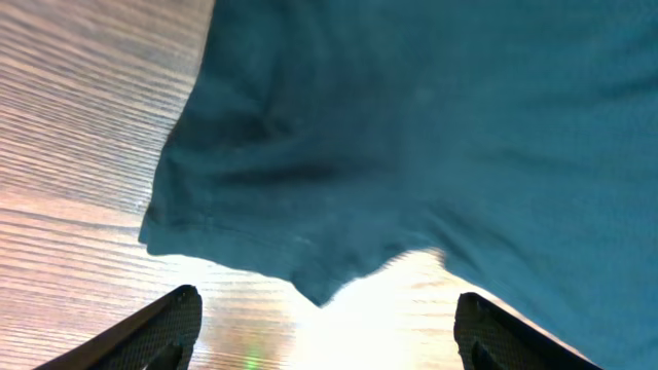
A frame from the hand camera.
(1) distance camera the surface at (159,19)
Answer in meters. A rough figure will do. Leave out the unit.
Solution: 0.13
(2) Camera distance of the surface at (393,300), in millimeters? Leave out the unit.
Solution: 233
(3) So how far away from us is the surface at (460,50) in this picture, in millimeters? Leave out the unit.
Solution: 141
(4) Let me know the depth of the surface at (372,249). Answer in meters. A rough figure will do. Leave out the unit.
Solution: 0.20
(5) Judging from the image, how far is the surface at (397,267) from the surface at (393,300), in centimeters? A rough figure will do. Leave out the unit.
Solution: 3
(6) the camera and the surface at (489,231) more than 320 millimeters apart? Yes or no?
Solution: no
